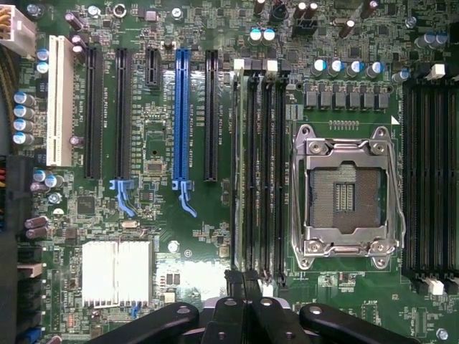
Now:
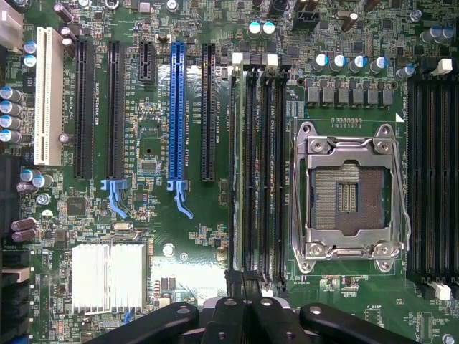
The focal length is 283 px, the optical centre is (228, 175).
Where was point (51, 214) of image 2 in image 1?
[62, 213]
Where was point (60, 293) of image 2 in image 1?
[70, 288]
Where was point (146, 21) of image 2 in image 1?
[152, 29]
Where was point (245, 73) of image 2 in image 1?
[246, 78]
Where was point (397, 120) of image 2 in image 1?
[393, 122]
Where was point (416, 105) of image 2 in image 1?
[411, 108]
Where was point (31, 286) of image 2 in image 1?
[44, 281]
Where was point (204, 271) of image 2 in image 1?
[207, 267]
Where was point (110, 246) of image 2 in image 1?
[118, 243]
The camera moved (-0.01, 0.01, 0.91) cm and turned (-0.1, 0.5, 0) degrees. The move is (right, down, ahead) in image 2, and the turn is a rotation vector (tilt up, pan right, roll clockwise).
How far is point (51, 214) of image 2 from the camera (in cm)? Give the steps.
Same point in image 1: (62, 213)
Lens distortion: small
Corrected for the turn = (62, 213) rotated by (0.1, -0.5, 0) degrees = (59, 213)
Parallax in x = 59 - 51 = 8 px, too small to triangulate
Depth by eye ≈ 18.8 cm
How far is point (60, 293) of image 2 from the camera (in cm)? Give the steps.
Same point in image 1: (70, 288)
Lens distortion: small
Corrected for the turn = (70, 288) rotated by (0.1, -0.5, 0) degrees = (67, 288)
Parallax in x = 67 - 60 = 7 px, too small to triangulate
Depth by eye ≈ 18.7 cm
